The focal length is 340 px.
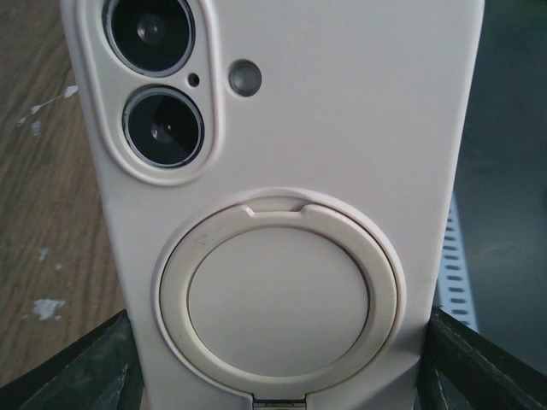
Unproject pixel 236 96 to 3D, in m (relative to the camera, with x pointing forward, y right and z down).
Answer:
(0.064, -0.008, -0.021)

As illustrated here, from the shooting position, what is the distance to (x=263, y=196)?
0.231 ft

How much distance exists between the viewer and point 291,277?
78 millimetres

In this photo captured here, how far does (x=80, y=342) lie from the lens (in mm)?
71

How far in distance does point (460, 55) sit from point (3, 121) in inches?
14.36

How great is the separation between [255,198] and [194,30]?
0.111 feet

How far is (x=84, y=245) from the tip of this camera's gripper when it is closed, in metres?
0.239

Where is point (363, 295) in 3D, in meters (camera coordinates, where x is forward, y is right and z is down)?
(0.079, 0.021, 0.021)

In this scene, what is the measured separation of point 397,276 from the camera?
76 millimetres

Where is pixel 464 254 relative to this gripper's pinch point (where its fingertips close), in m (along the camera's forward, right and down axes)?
(0.269, 0.205, 0.016)

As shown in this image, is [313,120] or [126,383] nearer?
[313,120]

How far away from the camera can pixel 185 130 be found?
0.219 ft

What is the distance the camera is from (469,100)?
461 mm

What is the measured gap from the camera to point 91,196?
0.950ft

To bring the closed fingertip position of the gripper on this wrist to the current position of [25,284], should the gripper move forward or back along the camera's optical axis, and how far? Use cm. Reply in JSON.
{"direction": "forward", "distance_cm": 15.8}

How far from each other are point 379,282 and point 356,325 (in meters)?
0.014

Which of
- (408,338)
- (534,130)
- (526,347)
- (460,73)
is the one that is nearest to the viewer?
(460,73)

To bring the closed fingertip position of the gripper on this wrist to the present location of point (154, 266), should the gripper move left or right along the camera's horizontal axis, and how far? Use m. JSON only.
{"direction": "left", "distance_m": 0.029}

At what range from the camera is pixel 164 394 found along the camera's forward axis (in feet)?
0.294

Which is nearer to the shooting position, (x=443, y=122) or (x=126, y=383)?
(x=443, y=122)

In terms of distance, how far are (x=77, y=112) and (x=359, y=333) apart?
336 millimetres

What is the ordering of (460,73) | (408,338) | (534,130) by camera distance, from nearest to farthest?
(460,73), (408,338), (534,130)

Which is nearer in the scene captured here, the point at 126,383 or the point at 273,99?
the point at 273,99

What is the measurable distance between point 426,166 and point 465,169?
398mm

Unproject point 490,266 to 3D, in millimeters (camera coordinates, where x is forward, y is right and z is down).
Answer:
(367, 236, 64)

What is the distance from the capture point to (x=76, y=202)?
28.4cm

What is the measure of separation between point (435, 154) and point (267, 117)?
1.37 inches
